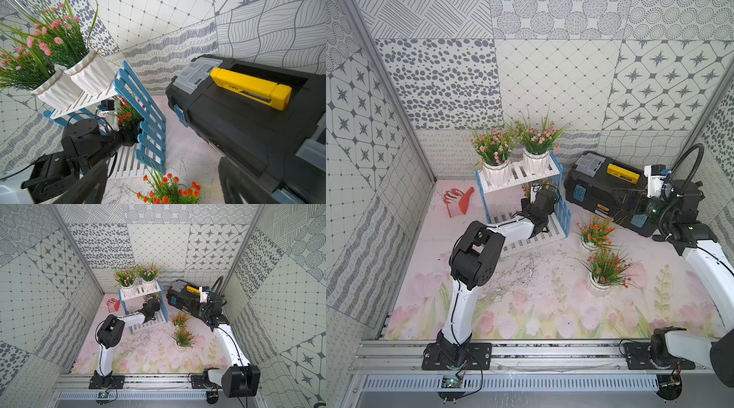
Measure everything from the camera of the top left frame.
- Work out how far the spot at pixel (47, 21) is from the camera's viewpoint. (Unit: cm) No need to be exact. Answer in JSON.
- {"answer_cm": 21}
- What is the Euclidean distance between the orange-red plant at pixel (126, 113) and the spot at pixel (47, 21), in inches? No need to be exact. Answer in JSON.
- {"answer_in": 10}
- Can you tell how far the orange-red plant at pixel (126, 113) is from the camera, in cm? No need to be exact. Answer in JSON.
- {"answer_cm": 37}
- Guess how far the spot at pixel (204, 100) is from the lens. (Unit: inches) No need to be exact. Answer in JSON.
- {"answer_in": 10}
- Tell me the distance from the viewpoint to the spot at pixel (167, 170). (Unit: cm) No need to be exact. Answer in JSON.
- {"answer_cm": 38}
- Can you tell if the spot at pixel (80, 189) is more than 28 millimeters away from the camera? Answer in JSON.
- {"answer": true}
